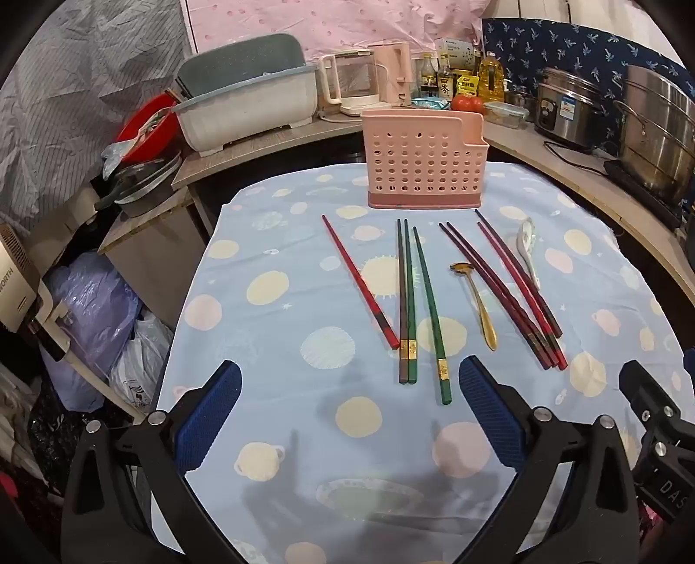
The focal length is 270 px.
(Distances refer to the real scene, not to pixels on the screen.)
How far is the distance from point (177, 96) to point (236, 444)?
813 mm

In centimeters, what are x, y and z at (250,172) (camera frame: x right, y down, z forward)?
(-25.6, -28.8, 63.1)

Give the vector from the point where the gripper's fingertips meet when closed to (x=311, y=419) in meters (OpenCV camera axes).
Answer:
(-0.029, 0.074, 0.060)

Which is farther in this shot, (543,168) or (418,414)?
(543,168)

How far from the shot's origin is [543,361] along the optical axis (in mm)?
189

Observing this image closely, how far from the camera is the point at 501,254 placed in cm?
29.7

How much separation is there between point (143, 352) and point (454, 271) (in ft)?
3.120

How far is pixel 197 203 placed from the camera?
602mm

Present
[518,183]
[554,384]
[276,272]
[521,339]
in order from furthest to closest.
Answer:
[518,183], [276,272], [521,339], [554,384]

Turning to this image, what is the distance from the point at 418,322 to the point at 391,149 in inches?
9.38

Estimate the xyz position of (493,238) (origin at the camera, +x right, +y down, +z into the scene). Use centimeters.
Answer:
(19.8, -5.8, 32.3)

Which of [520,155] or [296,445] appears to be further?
[520,155]

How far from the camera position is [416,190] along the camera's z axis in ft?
1.226

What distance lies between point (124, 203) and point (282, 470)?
2.672ft

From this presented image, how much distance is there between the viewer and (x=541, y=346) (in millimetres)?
199

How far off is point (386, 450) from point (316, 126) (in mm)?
721

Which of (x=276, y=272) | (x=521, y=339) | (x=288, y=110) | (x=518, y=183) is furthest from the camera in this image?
(x=288, y=110)

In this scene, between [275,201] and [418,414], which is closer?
[418,414]

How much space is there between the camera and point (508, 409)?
0.226 ft

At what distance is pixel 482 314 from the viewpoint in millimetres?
237

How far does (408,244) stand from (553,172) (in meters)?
0.434

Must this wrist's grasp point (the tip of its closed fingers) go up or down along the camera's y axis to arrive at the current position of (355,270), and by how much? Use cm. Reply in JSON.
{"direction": "up", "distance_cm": 4.7}

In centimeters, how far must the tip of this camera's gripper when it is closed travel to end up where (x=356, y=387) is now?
9.3

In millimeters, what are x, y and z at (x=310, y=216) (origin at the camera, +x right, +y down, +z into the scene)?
(-58, -101, 402)

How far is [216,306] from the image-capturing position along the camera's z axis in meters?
0.283

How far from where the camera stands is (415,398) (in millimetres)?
194

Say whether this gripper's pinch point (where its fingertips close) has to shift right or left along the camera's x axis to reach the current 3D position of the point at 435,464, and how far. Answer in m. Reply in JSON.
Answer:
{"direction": "right", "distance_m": 0.064}
